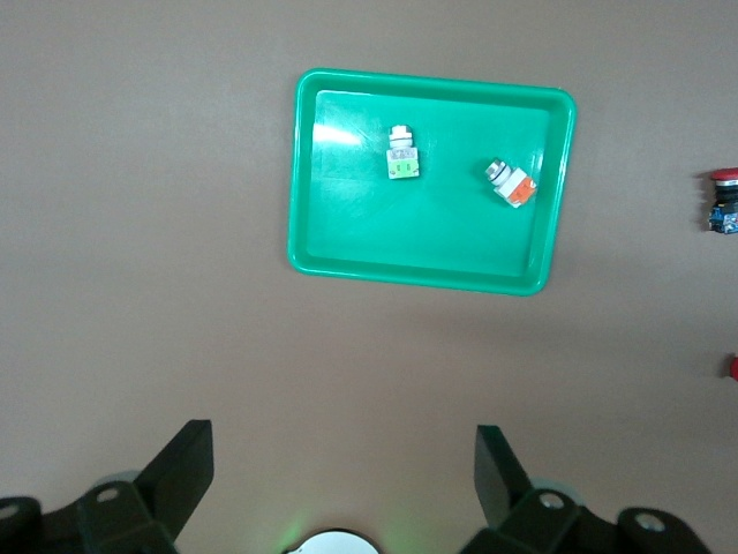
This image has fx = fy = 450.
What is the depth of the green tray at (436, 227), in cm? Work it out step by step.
Real size ≈ 33.6 cm
Opposite edges: (292, 170), (561, 194)
Apparent size = √((561 − 292)² + (194 − 170)²) = 270 px
Distance = focal length × real size ÷ apparent size = 450 × 33.6 ÷ 270 = 56.0 cm
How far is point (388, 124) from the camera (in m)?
0.564
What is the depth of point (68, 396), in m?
0.674
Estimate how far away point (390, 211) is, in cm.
58.8
